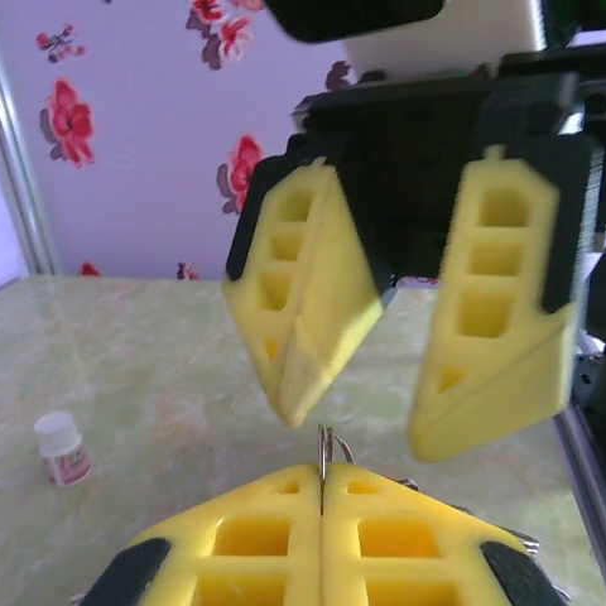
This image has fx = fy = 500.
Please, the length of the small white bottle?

roughly 6 cm

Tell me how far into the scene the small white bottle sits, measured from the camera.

roughly 35 cm

